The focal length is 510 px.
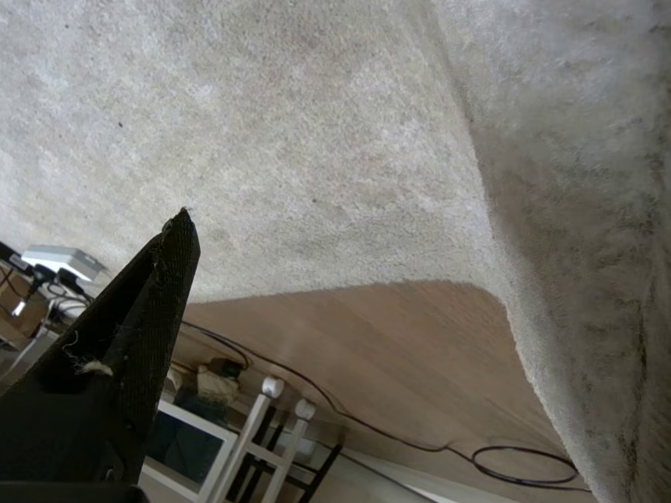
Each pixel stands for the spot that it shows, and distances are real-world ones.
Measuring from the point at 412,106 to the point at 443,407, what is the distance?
1.939 ft

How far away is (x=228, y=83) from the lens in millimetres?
297

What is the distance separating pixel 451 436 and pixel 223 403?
0.659m

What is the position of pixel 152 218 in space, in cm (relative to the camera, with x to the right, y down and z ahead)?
(-19.7, -3.4, 54.3)

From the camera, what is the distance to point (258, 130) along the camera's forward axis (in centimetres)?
32.5

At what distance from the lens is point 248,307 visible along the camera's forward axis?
2.316ft

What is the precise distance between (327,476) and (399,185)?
1483 millimetres

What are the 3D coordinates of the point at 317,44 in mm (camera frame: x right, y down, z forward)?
(-9, -99, 247)

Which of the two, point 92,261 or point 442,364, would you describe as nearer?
point 442,364

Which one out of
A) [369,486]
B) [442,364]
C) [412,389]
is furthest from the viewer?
[369,486]

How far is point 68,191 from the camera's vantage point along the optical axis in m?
0.580

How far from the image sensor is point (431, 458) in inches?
44.98

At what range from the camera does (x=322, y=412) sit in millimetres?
1226

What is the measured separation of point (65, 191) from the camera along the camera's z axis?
58.3cm

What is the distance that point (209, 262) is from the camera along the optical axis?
58.9 cm

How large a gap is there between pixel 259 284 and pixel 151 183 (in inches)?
6.90

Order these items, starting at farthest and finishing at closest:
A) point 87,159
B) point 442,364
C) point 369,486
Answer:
1. point 369,486
2. point 442,364
3. point 87,159

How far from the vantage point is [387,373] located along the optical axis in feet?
2.305

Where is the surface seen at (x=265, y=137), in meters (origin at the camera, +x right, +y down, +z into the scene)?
(-0.046, -0.072, 0.328)

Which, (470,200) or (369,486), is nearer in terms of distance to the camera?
(470,200)

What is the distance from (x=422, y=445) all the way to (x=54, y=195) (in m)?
0.852

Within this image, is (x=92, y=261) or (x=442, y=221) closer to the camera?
(x=442, y=221)

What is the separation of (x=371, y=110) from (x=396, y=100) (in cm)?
1.9
